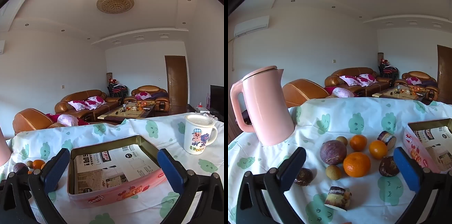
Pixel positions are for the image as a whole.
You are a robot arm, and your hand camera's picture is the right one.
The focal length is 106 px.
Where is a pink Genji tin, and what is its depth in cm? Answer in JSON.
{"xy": [418, 151], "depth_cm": 16.1}
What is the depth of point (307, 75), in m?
2.183
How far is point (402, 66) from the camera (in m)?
3.558
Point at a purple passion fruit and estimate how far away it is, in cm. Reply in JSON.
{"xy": [333, 151], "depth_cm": 16.9}
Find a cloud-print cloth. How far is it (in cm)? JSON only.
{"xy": [369, 110], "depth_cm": 30.3}
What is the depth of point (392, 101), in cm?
30.1
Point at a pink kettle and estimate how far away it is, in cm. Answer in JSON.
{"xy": [266, 106], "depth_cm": 21.6}
